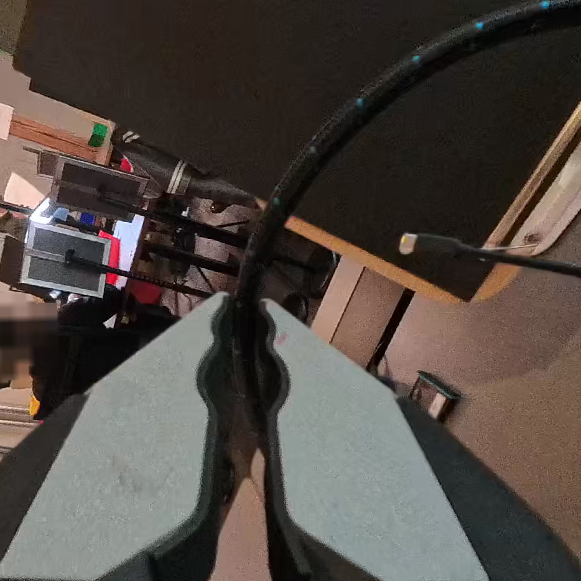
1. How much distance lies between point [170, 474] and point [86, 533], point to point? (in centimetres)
1.5 cm.
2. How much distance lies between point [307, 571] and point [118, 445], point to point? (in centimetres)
3.6 cm.
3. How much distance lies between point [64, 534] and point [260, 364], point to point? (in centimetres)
7.2 cm.
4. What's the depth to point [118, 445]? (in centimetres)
7.9 cm.
